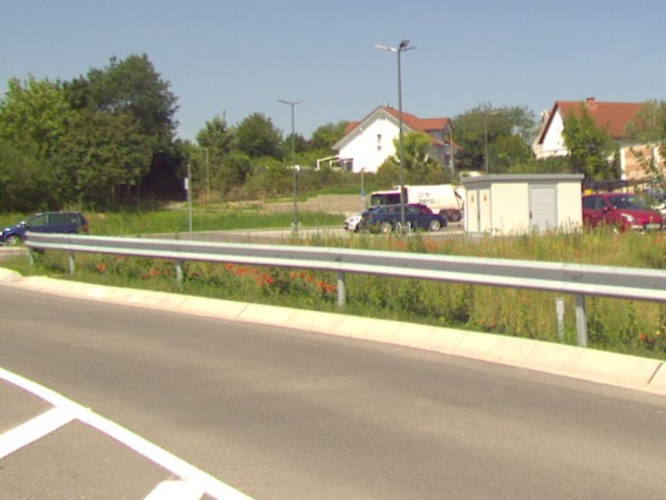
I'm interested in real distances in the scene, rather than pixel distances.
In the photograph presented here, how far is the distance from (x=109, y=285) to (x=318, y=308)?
18.0 feet

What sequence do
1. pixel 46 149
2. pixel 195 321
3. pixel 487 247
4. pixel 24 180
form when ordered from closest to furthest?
pixel 195 321 → pixel 487 247 → pixel 24 180 → pixel 46 149

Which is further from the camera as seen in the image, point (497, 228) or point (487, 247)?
point (497, 228)

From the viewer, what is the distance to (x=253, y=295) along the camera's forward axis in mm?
14164

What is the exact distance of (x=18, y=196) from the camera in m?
76.8

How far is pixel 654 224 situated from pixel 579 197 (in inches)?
108

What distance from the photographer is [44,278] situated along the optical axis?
18.8 meters

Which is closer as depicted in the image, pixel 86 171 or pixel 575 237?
pixel 575 237

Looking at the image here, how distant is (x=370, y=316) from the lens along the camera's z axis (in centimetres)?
1190

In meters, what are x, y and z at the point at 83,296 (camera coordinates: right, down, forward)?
(-3.98, 0.70, 16.17)

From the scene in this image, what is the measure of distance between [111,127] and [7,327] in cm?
6982

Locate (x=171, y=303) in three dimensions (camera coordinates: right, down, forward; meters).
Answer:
(-2.27, 0.72, 14.22)

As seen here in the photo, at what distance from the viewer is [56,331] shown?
1147 centimetres

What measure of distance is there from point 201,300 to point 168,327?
267 cm

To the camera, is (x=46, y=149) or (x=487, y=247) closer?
(x=487, y=247)

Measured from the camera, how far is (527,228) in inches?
1148

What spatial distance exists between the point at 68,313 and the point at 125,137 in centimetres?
6722

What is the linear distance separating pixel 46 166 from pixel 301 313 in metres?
71.0

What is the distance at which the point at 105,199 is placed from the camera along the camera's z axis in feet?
263

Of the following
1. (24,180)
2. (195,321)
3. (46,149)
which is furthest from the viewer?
(46,149)

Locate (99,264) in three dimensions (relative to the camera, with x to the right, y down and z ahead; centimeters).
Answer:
(-476, 25, 2064)

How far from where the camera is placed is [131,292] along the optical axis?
50.2 feet

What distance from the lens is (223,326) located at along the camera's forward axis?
11.8 meters
